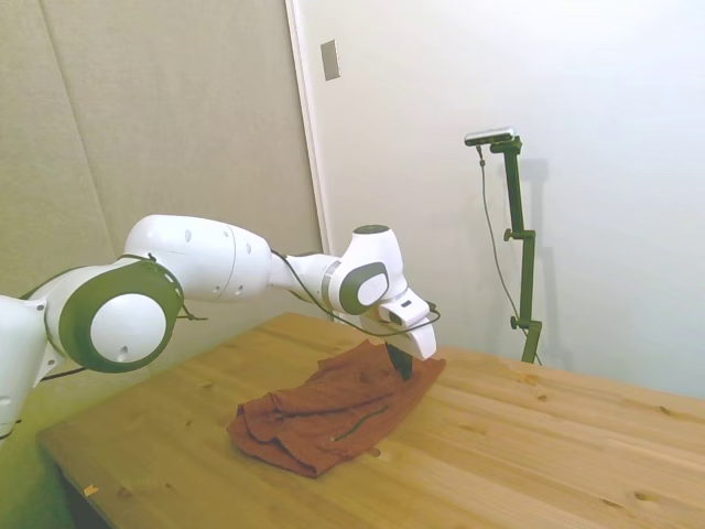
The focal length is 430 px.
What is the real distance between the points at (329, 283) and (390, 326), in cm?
19.3
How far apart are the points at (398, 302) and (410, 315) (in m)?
0.039
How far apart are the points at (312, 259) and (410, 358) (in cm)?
29.4
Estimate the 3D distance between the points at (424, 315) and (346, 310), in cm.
15.7
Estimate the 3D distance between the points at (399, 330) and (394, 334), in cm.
2.1
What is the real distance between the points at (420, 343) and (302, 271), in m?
0.251
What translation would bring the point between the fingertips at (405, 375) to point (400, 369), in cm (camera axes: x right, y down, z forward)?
-1.2, -1.2, 0.0
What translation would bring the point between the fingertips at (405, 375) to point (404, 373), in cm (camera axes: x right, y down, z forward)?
-0.5, -1.1, -2.5
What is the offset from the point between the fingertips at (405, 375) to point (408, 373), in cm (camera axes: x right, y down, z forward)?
0.1, -1.1, -2.6
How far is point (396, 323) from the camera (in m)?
0.798
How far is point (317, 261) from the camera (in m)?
0.782
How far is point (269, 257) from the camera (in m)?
0.591
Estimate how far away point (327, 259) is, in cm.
77.6
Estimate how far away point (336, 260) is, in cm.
76.2
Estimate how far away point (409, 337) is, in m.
0.814
